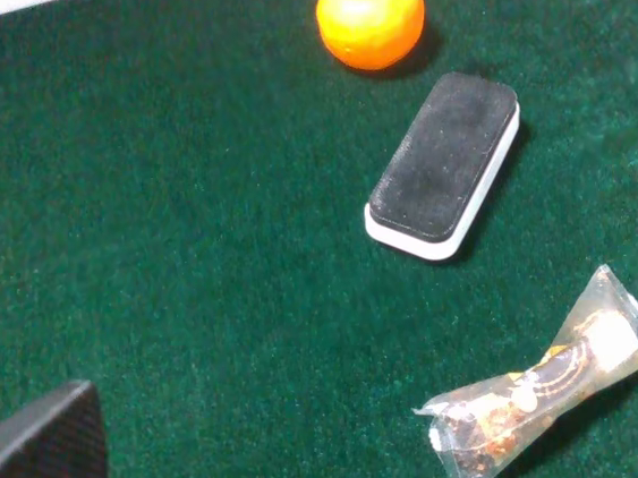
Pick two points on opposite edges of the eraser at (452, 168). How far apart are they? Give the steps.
Actual size ≈ 6.0 cm
Endpoints: (402, 143), (489, 187)
Size in pixels = √((489 - 402)² + (187 - 143)²) = 97 px
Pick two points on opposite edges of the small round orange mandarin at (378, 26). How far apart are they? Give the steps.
Actual size ≈ 7.3 cm
Endpoints: (319, 26), (423, 26)
Size in pixels = 423 - 319 = 104 px
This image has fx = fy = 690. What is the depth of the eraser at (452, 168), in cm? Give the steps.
Depth = focal length × actual size / size in pixels = 690 × 6.0 / 97 = 42.7 cm
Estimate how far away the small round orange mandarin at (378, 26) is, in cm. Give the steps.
Depth = focal length × actual size / size in pixels = 690 × 7.3 / 104 = 48.4 cm
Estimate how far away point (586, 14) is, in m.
0.517
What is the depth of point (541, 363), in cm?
34.3
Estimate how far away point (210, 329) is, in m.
0.406
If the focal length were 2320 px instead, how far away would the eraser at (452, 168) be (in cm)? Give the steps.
Depth = focal length × actual size / size in pixels = 2320 × 6.0 / 97 = 143.5 cm
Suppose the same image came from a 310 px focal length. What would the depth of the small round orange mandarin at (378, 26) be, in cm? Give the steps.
Depth = focal length × actual size / size in pixels = 310 × 7.3 / 104 = 21.8 cm
